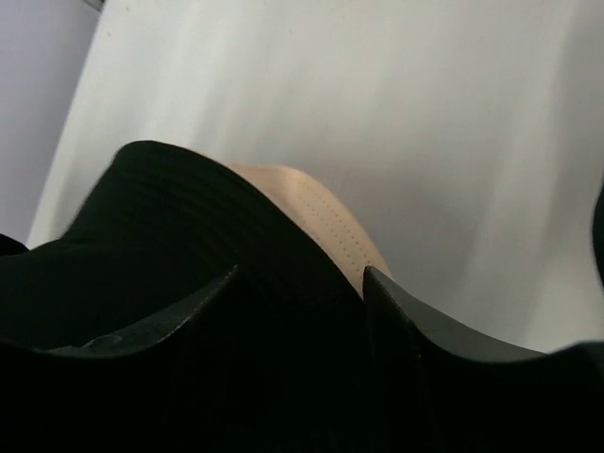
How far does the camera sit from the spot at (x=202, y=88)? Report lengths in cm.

44.9

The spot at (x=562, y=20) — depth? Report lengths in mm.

266

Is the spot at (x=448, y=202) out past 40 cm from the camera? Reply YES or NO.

NO

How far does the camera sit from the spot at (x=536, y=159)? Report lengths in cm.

26.0

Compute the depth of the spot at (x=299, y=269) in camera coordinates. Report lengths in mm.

165

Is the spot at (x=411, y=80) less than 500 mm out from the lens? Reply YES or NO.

YES

